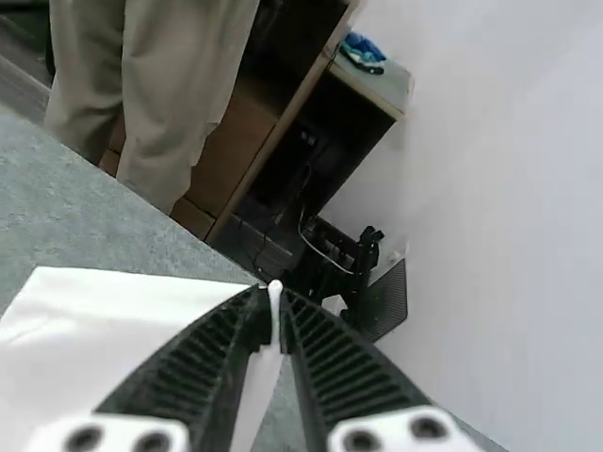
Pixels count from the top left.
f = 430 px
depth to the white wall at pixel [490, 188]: 973 mm
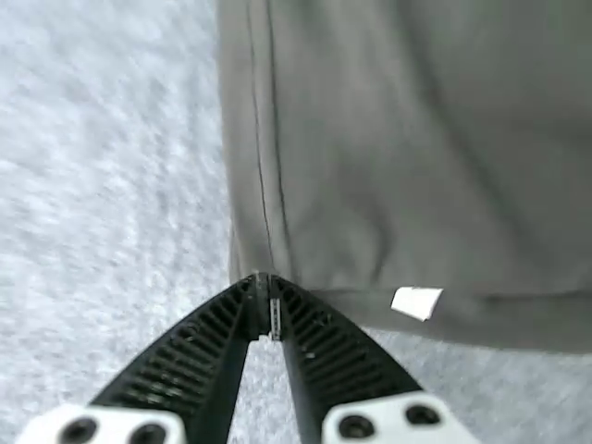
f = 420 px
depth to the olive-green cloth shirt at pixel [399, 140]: 152 mm
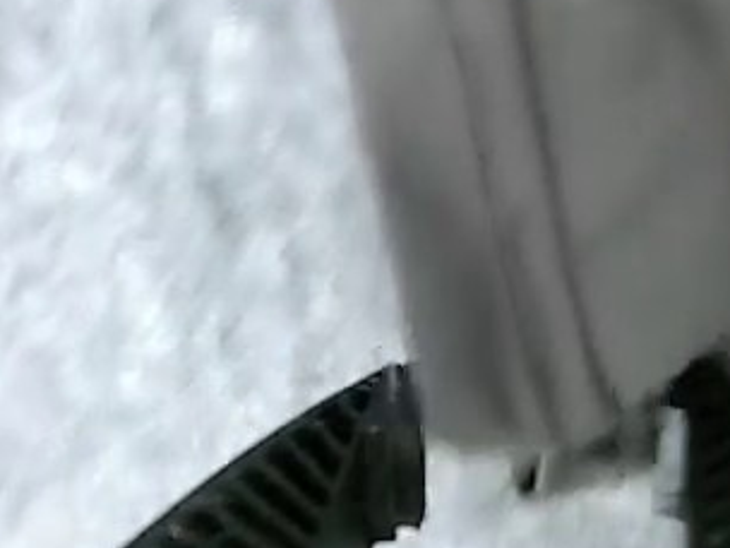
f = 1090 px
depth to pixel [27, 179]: 132 mm
